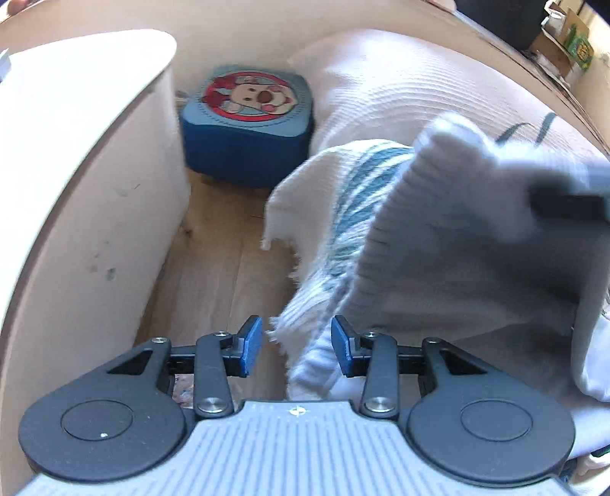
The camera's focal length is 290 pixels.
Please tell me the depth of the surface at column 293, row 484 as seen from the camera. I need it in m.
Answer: 0.038 metres.
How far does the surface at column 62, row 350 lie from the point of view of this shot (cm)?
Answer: 18.9 centimetres.
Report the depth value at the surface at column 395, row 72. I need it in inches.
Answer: 12.5 inches.
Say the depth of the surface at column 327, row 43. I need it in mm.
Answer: 456 millimetres.
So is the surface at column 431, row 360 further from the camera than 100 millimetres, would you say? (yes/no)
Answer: No.
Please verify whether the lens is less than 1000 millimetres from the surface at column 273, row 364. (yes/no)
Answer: Yes.
